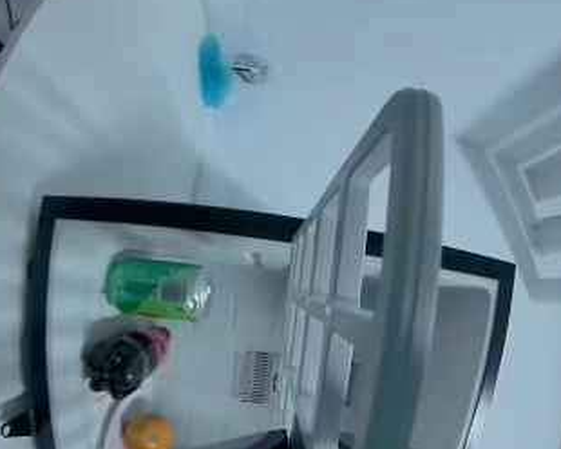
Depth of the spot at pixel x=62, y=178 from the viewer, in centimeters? Depth: 25.7 cm.
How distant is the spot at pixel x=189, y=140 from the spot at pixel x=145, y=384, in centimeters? 51.9 cm
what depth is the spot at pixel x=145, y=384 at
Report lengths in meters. Roughly 0.341 m from the viewpoint.
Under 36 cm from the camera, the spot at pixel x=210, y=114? No
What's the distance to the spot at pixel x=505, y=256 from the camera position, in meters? I'd estimate 0.808 m.
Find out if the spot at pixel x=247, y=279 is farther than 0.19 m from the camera Yes
